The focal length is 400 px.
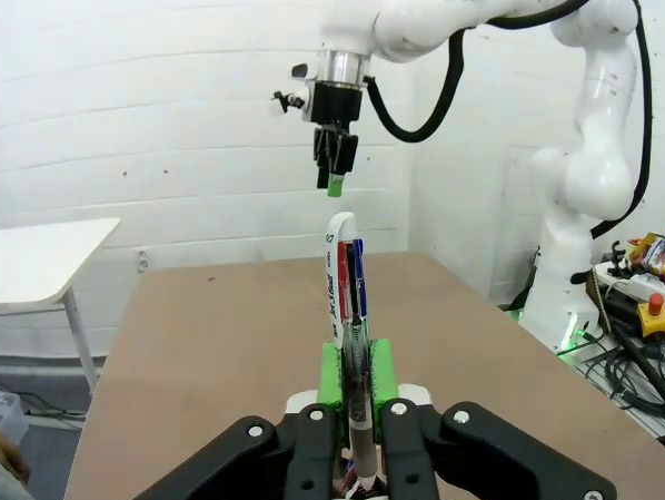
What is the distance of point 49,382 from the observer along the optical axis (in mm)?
1529

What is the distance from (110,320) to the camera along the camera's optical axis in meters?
1.692

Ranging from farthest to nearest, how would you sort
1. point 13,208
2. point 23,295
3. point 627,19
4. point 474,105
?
point 474,105 > point 13,208 > point 23,295 > point 627,19

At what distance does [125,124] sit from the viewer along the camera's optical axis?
144.2 cm

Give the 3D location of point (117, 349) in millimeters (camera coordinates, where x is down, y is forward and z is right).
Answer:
(134, 484, -293)

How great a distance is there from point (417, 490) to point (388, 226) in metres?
1.831

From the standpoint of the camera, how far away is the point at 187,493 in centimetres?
7.5

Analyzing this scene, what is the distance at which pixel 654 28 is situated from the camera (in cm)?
127.9

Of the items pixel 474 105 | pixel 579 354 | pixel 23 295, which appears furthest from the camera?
pixel 474 105

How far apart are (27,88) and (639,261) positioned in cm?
227.4

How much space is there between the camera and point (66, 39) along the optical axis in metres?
1.239

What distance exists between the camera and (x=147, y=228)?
5.279ft

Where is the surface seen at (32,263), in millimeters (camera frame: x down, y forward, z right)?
(29, 750, -693)

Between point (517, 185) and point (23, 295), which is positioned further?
point (517, 185)

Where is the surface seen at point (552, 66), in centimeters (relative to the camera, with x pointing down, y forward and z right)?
(-102.1, 183.8, 120.9)

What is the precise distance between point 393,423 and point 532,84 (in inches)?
87.59

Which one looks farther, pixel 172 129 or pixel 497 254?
pixel 497 254

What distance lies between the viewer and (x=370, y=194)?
1.806 metres

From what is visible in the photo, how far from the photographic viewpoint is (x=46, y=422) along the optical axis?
51.05 inches

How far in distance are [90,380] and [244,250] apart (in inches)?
37.27

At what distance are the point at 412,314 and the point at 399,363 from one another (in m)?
0.132

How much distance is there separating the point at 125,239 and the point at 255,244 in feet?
1.918

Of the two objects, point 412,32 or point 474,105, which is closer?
point 412,32
